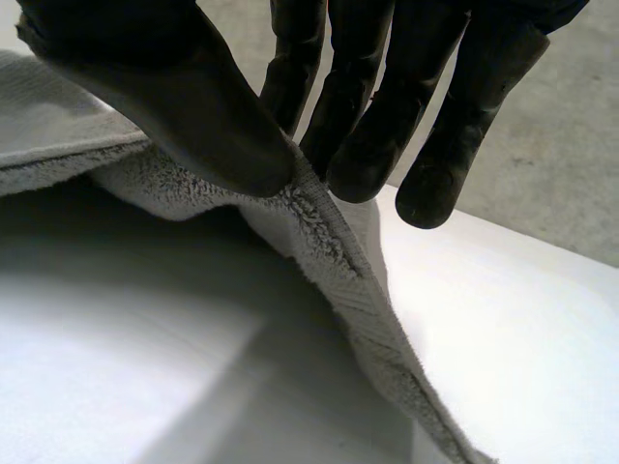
Can you tell how far the surface at <429, 369> is from the camera?
a) 169 mm b) 94 mm c) 546 mm d) 304 mm
d
Which is nearest the camera out of the surface at <550, 241> and the surface at <429, 264>?
a) the surface at <429, 264> b) the surface at <550, 241>
a
Measure how far the surface at <601, 247> and the surface at <550, 241> are from each other.
a) 173 mm b) 111 mm c) 45 mm d) 71 mm
d
Distance to the surface at <593, 251> exceeds distance to the surface at <532, 262> by how much?
a) 87 mm b) 172 mm
a
Quick sanity check: the surface at <587, 219> more than 900 mm out from the camera?
a) No b) Yes
a
Please determine how far apart the surface at <429, 369> and the surface at <532, 262> are.
a) 583 mm b) 305 mm c) 1114 mm
b
